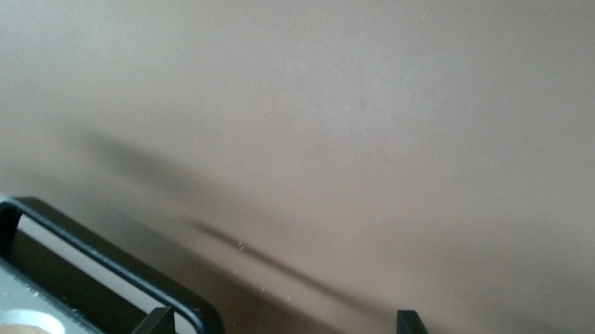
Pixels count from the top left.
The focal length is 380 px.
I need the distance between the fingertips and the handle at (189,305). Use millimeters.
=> ~48 mm
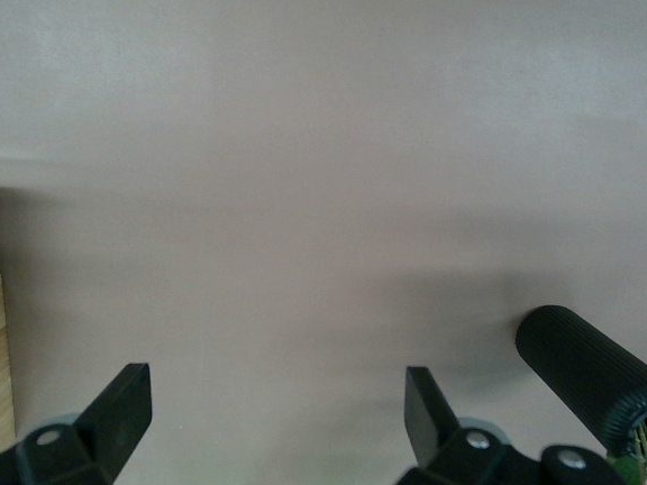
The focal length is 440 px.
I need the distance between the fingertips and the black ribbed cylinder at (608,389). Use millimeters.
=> ~437 mm
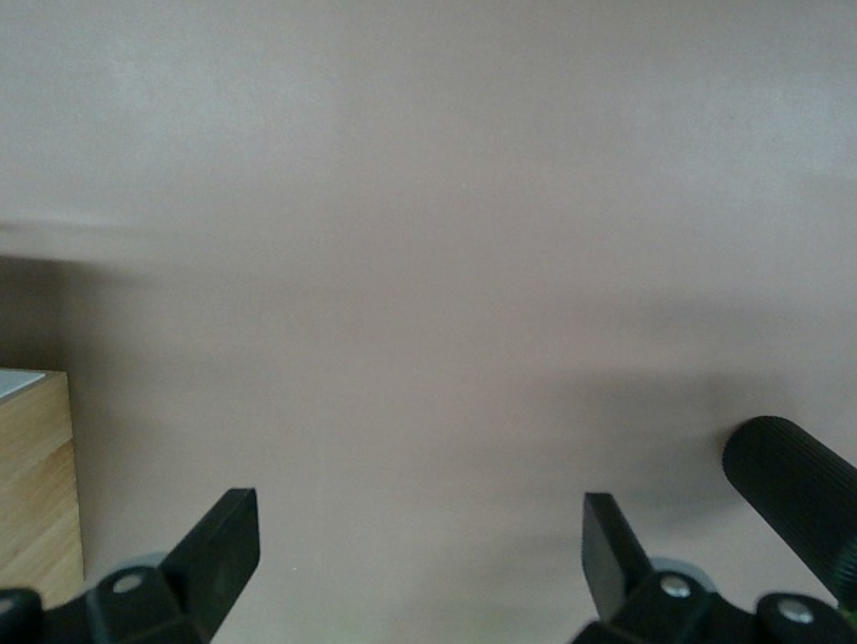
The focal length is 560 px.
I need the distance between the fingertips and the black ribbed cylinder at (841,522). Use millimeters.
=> ~438 mm
